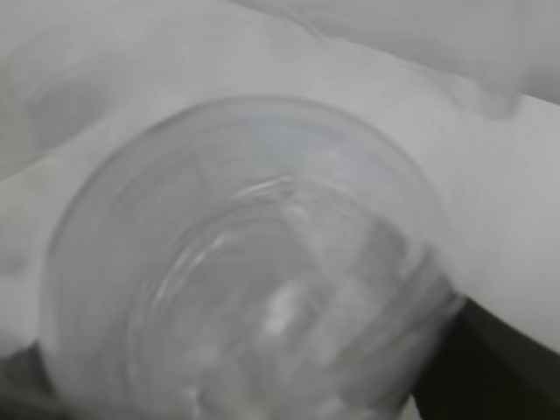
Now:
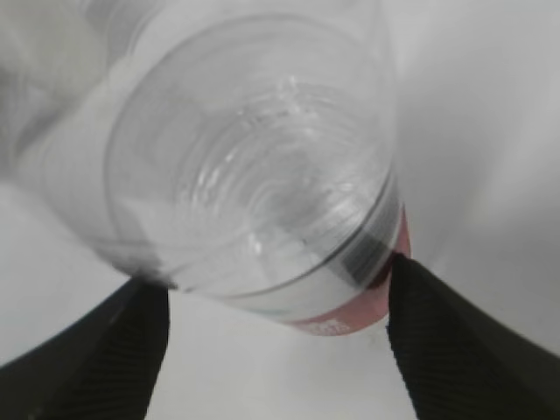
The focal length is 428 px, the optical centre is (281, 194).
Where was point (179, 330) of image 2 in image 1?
out of view
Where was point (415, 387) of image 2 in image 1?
on the gripper
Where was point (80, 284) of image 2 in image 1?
out of view
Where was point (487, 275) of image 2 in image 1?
out of view
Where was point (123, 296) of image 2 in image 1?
on the gripper
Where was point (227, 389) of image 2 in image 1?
out of view
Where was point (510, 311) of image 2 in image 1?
out of view
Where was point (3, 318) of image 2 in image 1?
out of view
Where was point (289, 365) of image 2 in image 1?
out of view
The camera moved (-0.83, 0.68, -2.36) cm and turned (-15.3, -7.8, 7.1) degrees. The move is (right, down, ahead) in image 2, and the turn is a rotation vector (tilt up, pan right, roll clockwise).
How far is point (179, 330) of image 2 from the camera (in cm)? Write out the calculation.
Same point in image 1: out of view, so can't triangulate
Estimated depth ≈ 21.1 cm
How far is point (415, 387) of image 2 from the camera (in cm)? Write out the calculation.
Same point in image 1: it moves with the camera, so can't triangulate
Estimated depth ≈ 10.4 cm
